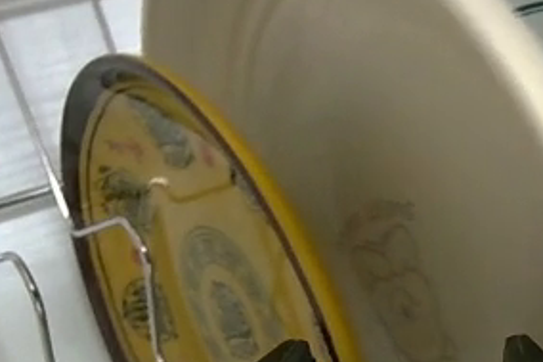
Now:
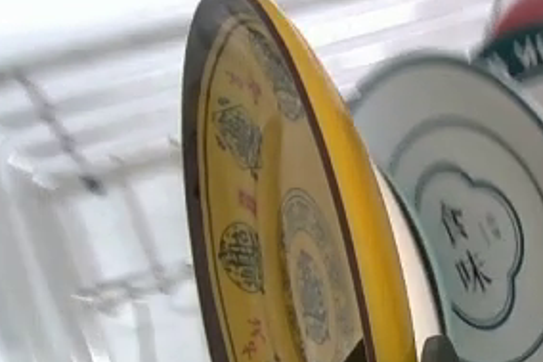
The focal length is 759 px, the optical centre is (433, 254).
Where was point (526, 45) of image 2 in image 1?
out of view
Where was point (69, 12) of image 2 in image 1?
out of view
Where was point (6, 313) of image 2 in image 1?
out of view
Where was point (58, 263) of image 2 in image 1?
out of view
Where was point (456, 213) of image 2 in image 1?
out of view
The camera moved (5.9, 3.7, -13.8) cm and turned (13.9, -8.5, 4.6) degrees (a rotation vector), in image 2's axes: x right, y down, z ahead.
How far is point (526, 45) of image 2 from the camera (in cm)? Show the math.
Match in image 1: out of view, so can't triangulate
Depth ≈ 35.0 cm
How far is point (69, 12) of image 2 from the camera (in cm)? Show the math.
Match in image 1: out of view, so can't triangulate
Depth ≈ 42.7 cm
